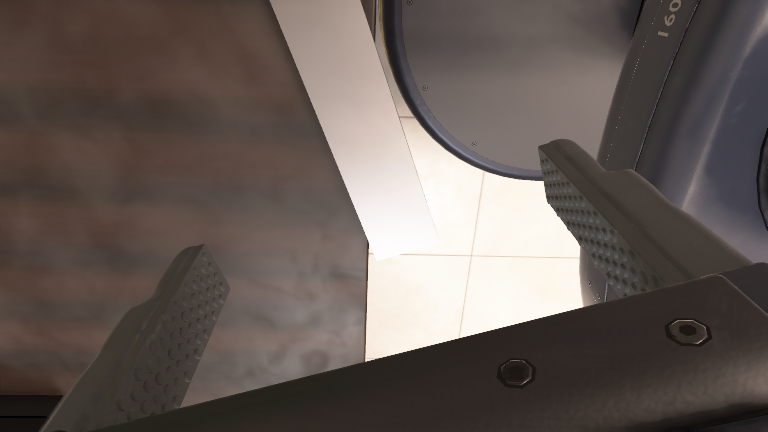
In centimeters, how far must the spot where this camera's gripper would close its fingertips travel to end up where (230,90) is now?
13.8

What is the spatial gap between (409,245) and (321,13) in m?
0.14

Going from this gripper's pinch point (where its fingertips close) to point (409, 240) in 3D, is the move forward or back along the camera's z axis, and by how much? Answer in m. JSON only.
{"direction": "forward", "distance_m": 0.129}

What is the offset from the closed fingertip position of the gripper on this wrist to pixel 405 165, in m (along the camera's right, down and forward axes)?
(0.015, -0.030, 0.106)

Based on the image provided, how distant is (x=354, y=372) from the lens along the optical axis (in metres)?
0.07

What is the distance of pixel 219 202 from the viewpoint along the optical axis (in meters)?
0.28

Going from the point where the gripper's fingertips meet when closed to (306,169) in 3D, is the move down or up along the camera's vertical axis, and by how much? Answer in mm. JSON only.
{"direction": "up", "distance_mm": 28}

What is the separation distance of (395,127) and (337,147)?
0.108 ft

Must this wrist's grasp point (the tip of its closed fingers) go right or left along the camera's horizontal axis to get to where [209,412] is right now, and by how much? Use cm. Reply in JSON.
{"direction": "left", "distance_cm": 2.2}

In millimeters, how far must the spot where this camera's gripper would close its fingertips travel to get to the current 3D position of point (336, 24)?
119

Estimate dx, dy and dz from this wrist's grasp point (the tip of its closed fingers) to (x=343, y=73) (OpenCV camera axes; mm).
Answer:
(-17, -73, 82)

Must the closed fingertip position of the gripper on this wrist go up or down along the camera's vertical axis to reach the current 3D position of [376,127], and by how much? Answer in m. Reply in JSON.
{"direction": "up", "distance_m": 0.049}

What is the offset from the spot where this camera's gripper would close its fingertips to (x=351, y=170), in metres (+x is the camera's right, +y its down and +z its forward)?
(-0.015, -0.027, 0.107)

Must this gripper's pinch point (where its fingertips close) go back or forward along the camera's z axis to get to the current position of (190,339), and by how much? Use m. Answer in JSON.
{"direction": "back", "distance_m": 0.023}

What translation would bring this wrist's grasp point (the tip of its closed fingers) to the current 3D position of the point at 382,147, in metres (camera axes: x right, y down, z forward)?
(0.003, -0.039, 0.101)

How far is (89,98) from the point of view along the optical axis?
0.25 metres

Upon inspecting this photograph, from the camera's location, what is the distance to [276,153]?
265mm

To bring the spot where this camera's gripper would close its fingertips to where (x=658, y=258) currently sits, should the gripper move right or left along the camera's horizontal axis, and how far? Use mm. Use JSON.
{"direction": "right", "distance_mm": 54}

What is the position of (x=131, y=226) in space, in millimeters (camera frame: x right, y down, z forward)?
(-151, 6, 284)

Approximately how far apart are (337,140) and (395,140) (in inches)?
1.22
